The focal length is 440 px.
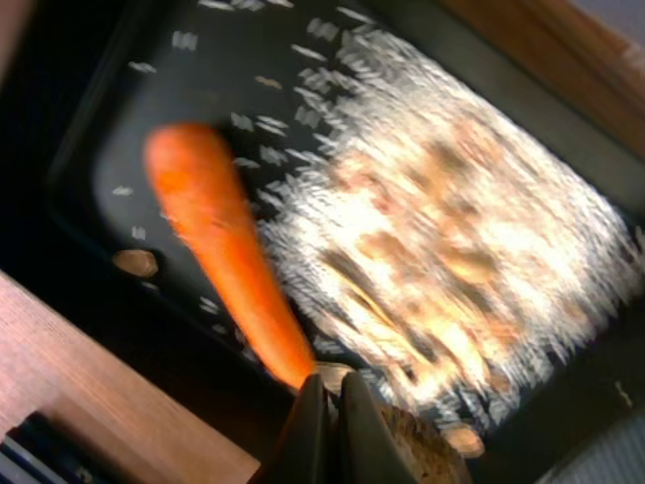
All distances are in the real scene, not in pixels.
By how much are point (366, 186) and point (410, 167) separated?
2.1 centimetres

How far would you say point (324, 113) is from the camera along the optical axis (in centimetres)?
18.9

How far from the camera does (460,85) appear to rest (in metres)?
0.177

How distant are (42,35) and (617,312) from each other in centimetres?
26.3

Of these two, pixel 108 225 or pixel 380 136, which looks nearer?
pixel 380 136

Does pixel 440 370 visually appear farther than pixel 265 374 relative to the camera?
No

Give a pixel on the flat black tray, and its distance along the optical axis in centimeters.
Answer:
(97, 128), 21.0 centimeters

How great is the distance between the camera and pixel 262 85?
191 millimetres

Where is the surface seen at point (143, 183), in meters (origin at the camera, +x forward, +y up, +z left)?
(0.213, 0.028, 0.086)

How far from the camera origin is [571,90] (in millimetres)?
173

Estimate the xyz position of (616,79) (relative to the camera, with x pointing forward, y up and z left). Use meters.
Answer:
(0.168, 0.065, -0.117)

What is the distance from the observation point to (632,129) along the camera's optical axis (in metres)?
0.172

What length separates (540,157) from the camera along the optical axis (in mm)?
176

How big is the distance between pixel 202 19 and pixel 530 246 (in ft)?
0.556

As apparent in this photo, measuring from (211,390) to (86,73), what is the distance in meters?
0.154

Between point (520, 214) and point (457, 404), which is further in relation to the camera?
point (457, 404)

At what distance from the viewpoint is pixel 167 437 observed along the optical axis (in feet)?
0.825

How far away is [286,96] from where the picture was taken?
0.190m
